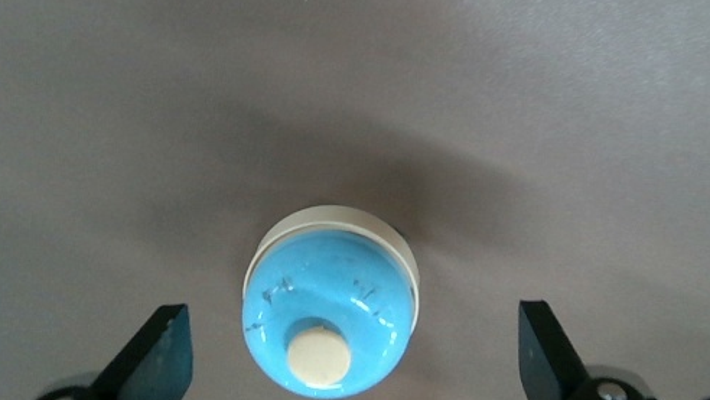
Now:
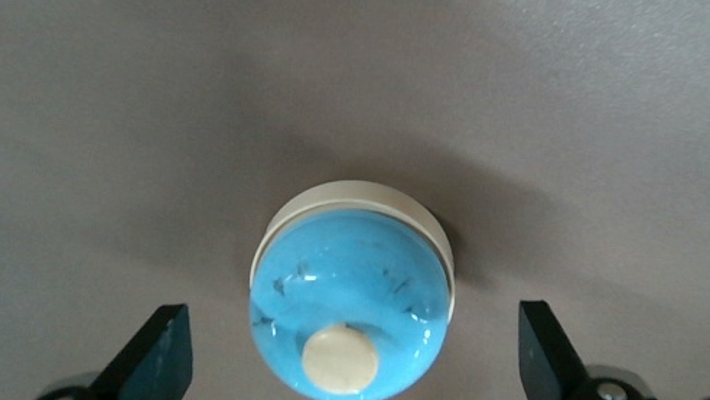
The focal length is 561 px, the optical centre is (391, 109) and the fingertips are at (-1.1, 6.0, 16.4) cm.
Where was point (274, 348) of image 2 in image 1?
[264, 351]
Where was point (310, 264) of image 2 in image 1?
[293, 277]
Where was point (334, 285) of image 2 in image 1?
[313, 294]
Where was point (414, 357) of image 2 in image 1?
[383, 356]
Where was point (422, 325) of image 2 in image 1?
[388, 328]
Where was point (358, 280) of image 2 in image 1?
[333, 290]
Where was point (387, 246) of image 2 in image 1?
[357, 260]
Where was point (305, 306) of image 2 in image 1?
[289, 313]
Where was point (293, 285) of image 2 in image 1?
[279, 295]
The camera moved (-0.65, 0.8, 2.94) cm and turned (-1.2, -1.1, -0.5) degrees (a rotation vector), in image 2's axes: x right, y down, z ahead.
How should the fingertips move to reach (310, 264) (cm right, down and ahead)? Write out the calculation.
Same point in image 1: (293, 277)
Lens distortion: small
Without the rotation = (293, 277) rotated by (1.2, 1.1, 0.5) degrees = (303, 263)
Disparity in x = 303 − 310 = -7 px, too small to triangulate
Estimated depth ≈ 14.9 cm
Right of the camera = (x − centre x) × depth ÷ focal length = (310 − 391) × 14.9 ÷ 561 = -2.2 cm
Down from the camera = (y − centre y) × depth ÷ focal length = (264 − 109) × 14.9 ÷ 561 = 4.1 cm
From the fingertips = (right, down, depth) − fingertips = (-2.2, 4.1, 14.9) − (-1.1, 6.0, 16.4) = (-1.1, -1.9, -1.5) cm
Between the fingers? no
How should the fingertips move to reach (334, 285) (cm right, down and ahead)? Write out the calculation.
Same point in image 1: (313, 294)
Lens distortion: small
Without the rotation = (313, 294) rotated by (1.2, 1.1, 0.5) degrees = (323, 280)
Disparity in x = 323 − 334 = -11 px
Pixels from centre = 323 − 391 = -68 px
Depth = (focal length × move right − pixels from centre × move ahead) ÷ disparity = (561 × (-0.65) − (-68) × 2.94) ÷ (-11) = (-364.65 − (-199.92)) ÷ (-11) = -164.73 ÷ (-11) = 15.0 cm
Right of the camera = (x − centre x) × depth ÷ focal length = (334 − 391) × 15.0 ÷ 561 = -1.5 cm
Down from the camera = (y − centre y) × depth ÷ focal length = (285 − 109) × 15.0 ÷ 561 = 4.7 cm
From the fingertips = (right, down, depth) − fingertips = (-1.5, 4.7, 15.0) − (-1.1, 6.0, 16.4) = (-0.4, -1.3, -1.4) cm
Between the fingers? maybe
